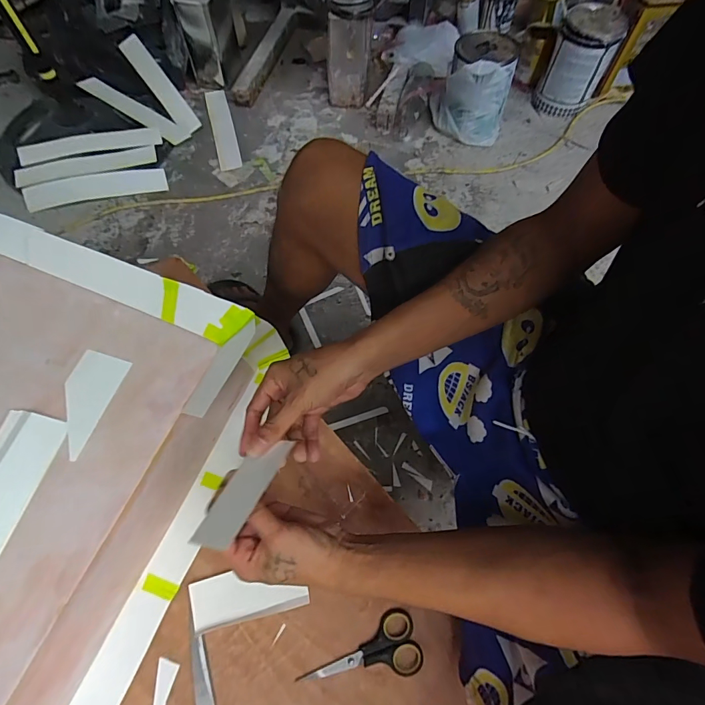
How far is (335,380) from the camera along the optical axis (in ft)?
1.205

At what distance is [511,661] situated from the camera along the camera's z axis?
0.352m

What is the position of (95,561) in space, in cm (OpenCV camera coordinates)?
(-24.3, 19.8, 37.5)

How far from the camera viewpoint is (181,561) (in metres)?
0.482

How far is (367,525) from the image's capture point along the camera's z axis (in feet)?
1.640

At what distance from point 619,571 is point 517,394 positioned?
0.590ft

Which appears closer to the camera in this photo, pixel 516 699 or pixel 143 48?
pixel 516 699

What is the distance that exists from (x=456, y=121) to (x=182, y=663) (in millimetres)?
1279

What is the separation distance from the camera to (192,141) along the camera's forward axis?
1.158 metres

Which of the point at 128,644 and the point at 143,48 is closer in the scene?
the point at 128,644

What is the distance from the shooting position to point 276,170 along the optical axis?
1.127 metres

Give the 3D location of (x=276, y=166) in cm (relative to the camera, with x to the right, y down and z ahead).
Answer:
(-21.7, -53.1, 113.4)

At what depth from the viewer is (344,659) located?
17.30 inches

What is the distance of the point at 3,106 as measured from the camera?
4.588ft

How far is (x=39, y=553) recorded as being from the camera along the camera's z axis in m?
0.368

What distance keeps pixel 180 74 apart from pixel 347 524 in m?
1.388

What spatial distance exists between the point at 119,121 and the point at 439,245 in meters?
1.168

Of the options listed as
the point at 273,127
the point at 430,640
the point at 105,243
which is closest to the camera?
the point at 430,640

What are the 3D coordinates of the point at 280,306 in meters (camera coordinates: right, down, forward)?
(-0.154, -0.097, 0.845)

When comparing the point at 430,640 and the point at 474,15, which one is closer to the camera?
the point at 430,640

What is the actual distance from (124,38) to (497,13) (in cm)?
118.6

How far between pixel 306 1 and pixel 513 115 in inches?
32.62

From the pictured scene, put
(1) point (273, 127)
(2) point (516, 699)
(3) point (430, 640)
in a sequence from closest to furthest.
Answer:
(2) point (516, 699)
(3) point (430, 640)
(1) point (273, 127)
